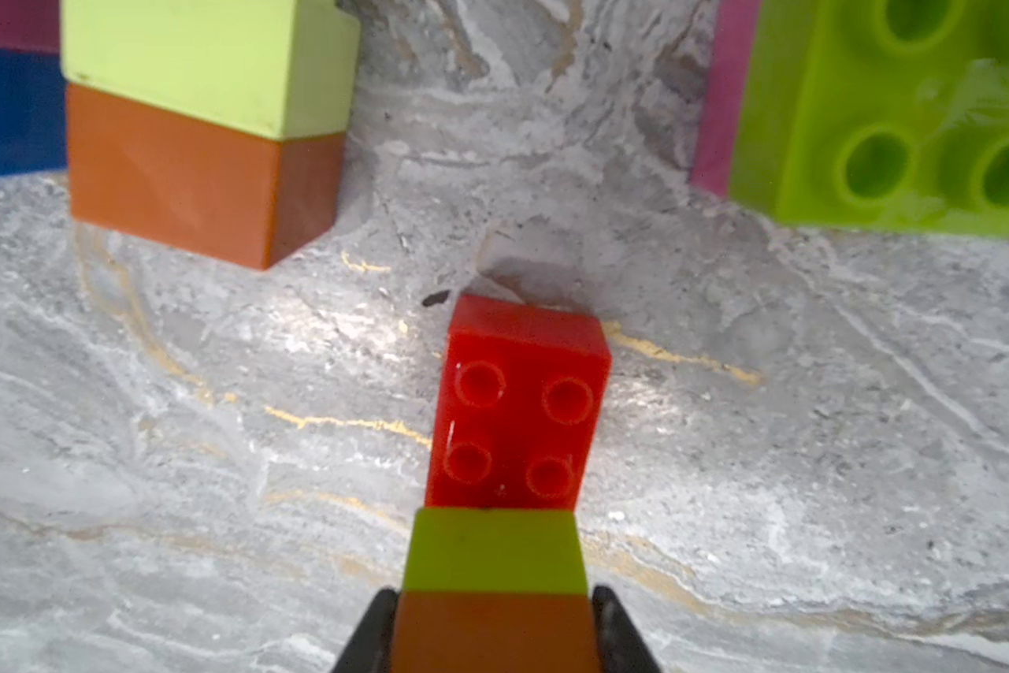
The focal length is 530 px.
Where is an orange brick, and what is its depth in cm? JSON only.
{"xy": [194, 184], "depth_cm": 7.7}
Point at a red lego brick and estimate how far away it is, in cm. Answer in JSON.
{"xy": [530, 358], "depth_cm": 9.4}
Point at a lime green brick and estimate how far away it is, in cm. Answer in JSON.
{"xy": [924, 40], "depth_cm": 5.8}
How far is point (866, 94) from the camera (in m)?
0.06
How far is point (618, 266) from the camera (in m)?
0.11
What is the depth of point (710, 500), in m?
0.13
